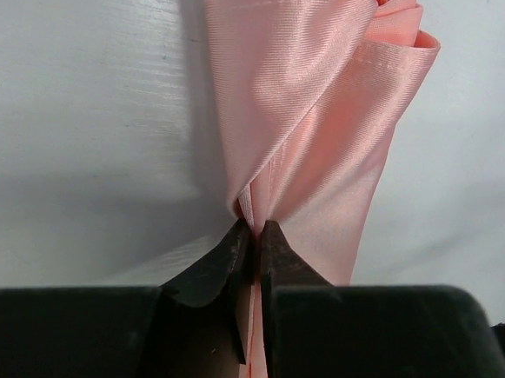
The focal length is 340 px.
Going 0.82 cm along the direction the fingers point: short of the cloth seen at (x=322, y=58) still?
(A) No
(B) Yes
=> (B)
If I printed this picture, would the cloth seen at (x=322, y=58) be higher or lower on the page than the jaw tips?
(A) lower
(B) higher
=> (B)
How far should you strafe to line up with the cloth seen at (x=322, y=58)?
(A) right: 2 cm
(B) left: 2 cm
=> (A)
